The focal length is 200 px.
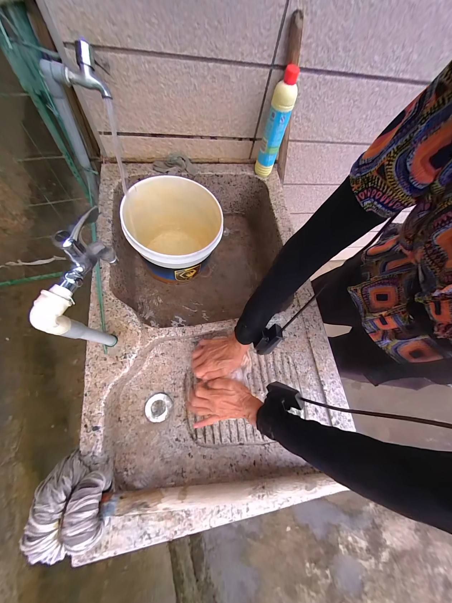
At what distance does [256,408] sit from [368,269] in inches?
14.26

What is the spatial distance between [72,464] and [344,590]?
131.2 cm

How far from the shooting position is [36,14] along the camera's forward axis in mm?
452

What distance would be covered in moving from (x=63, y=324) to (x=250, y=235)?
69.3 cm

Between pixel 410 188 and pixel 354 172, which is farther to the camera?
pixel 354 172

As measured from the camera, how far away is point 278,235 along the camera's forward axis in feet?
1.967

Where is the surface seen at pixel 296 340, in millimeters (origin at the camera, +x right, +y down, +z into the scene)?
(174, 94, 493)

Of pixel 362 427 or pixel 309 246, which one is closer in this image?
pixel 309 246

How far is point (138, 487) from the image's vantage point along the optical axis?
1.347ft

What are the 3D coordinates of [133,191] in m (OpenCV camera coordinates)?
(-0.252, -0.299, 0.547)

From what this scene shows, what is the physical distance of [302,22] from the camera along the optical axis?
42.4cm

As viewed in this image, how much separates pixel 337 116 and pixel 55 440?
178.1 centimetres

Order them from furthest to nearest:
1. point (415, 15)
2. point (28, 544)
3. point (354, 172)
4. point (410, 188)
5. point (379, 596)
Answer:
point (379, 596)
point (415, 15)
point (28, 544)
point (354, 172)
point (410, 188)

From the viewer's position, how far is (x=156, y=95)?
522mm

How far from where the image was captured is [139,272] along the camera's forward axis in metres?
0.705

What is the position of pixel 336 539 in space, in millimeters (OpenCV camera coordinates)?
(491, 1061, 896)

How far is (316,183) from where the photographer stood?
0.818 m

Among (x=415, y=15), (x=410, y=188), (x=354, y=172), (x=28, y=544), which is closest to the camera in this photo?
(x=410, y=188)

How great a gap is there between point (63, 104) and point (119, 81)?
14.5cm

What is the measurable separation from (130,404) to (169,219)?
0.576 metres

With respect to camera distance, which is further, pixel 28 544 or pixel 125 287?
pixel 125 287

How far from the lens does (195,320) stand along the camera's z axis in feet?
2.203

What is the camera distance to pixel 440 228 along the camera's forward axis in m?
0.187
